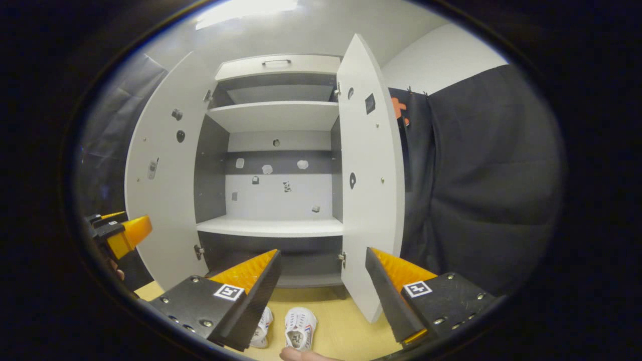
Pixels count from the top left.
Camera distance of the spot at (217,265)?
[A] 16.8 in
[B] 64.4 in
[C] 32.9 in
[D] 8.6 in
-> A
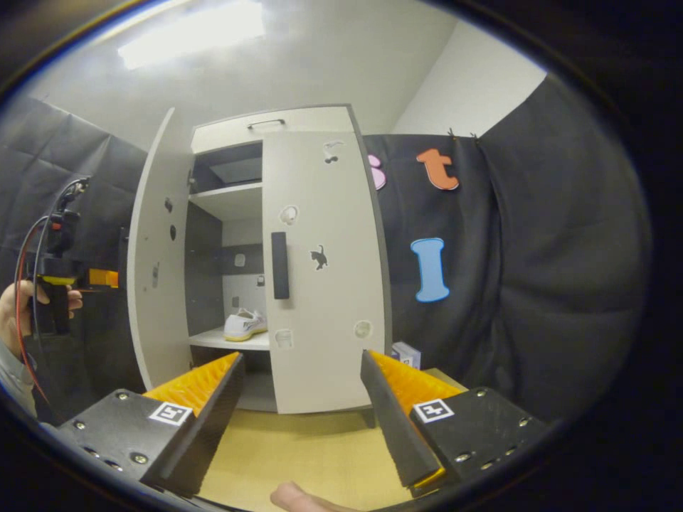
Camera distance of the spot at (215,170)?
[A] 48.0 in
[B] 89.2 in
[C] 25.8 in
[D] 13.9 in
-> C
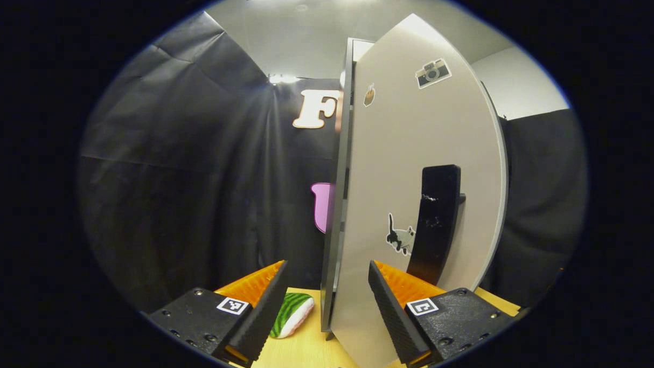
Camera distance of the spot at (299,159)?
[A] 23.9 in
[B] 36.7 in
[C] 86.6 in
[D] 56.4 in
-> B
